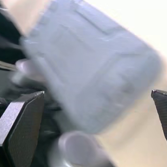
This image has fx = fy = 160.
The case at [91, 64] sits 16.7 centimeters from the camera.
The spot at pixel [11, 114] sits 6.6 centimeters from the camera.
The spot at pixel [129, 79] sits 15.0 centimeters from the camera.
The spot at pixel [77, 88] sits 17.0 centimeters from the camera.
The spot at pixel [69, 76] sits 18.5 centimeters from the camera.
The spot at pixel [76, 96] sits 16.9 centimeters from the camera.
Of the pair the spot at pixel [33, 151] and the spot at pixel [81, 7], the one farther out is the spot at pixel [81, 7].
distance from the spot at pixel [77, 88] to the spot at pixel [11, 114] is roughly 10.7 centimeters
